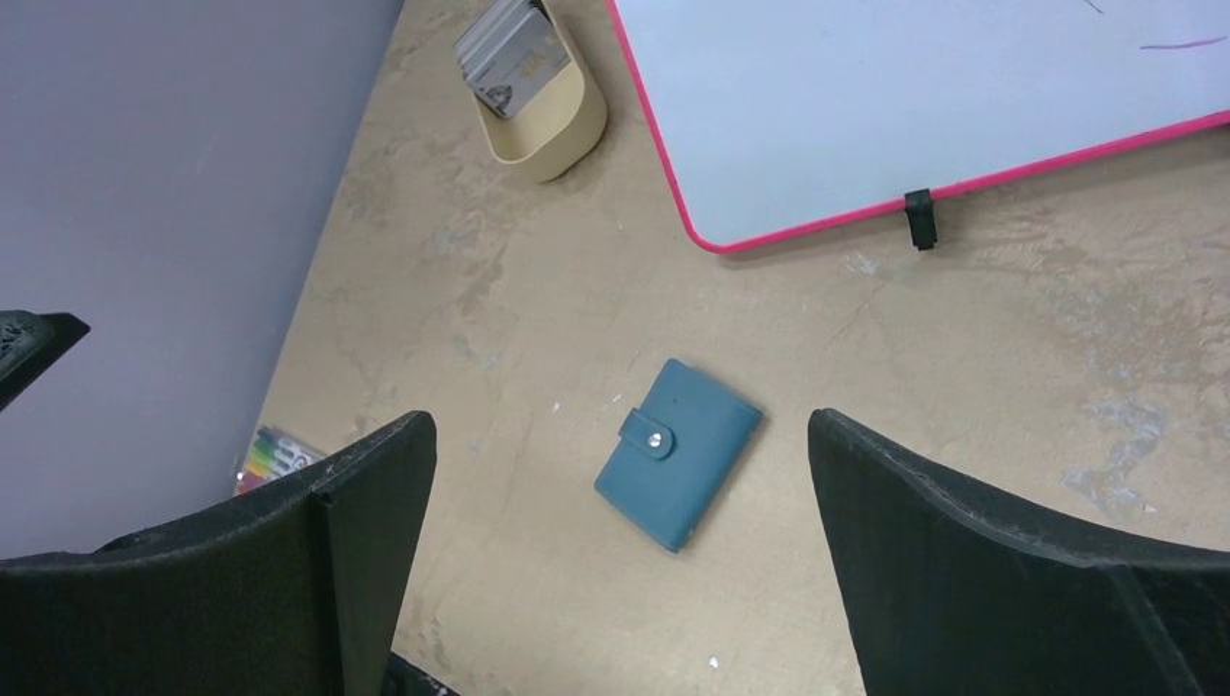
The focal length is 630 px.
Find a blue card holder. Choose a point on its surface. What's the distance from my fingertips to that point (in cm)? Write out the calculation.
Where the fingertips would meet: at (620, 423), depth ≈ 15.0 cm
Blue card holder: at (685, 435), depth ≈ 40.3 cm
Forward = object depth − fingertip depth = 40.3 − 15.0 = 25.3 cm
Right of the fingertips ≈ 3.9 cm
Down from the fingertips ≈ 3.4 cm
Total distance = √(forward² + right² + down²) = √(25.3² + 3.9² + 3.4²) = 25.8 cm
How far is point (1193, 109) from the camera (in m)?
0.293
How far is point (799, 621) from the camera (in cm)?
35.7
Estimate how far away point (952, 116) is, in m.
0.335
